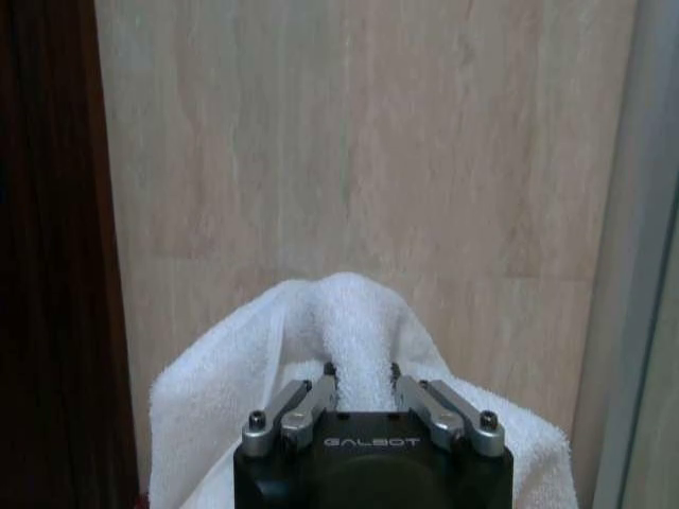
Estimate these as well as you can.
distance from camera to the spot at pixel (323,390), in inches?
Roughly 6.2 in from the viewpoint.
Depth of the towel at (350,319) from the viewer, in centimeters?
I'd estimate 20.1 cm.
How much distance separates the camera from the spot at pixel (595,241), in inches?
Depth: 14.9 in.
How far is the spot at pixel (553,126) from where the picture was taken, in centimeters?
Roughly 36.2 cm from the viewpoint.
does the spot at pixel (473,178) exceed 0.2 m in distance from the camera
Yep
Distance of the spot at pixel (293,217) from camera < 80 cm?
Yep
